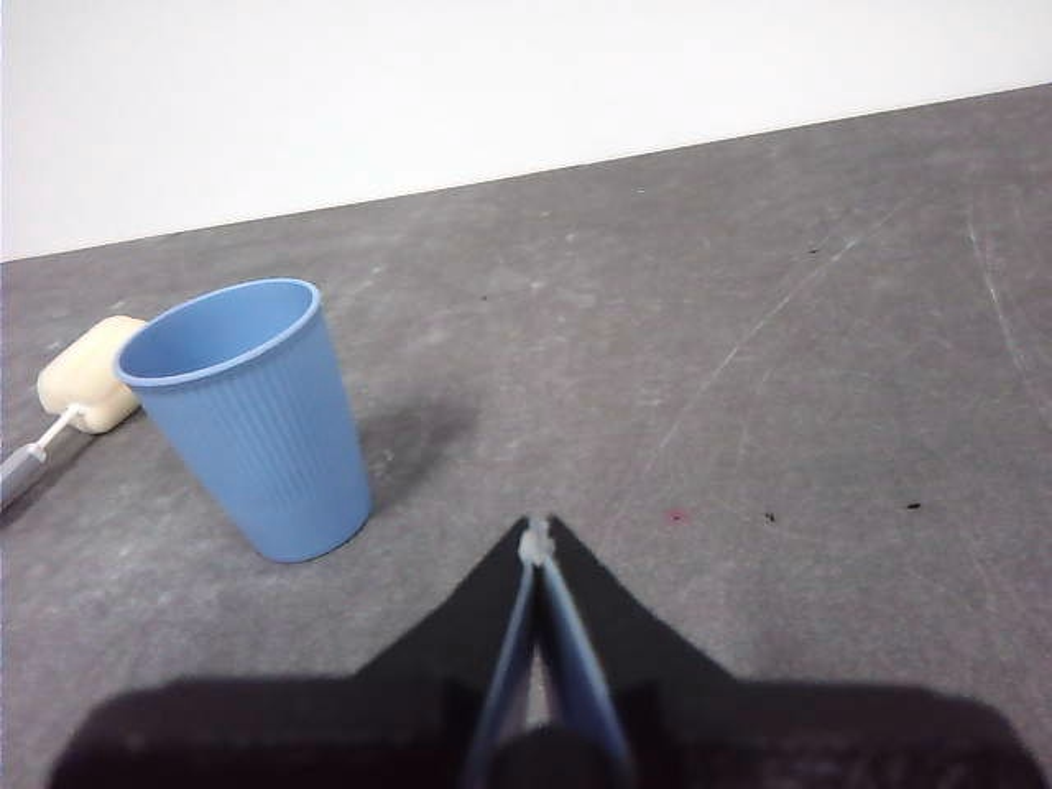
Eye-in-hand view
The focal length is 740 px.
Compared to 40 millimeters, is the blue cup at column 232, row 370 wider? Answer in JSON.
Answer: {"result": true}
